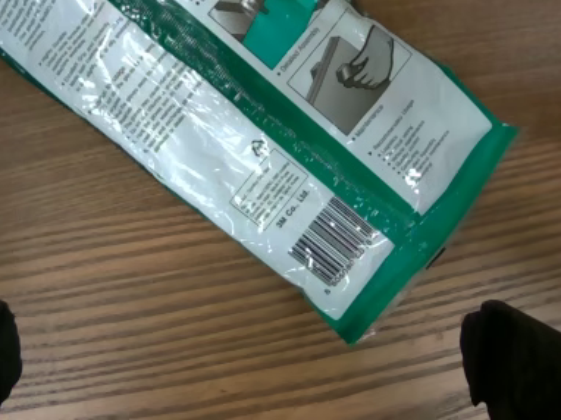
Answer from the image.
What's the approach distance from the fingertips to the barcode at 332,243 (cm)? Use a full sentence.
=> The axial distance from the jaws to the barcode at 332,243 is 11.9 cm.
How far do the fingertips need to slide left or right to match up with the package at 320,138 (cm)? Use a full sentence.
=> The TCP must translate sideways to align with the package at 320,138, by 3.5 cm right.
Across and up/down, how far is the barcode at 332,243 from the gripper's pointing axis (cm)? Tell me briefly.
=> Shift 4.1 cm right and 6.7 cm down.
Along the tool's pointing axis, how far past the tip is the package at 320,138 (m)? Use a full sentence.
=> Along the tool axis, the package at 320,138 sits beyond the tool tip by 0.135 m.
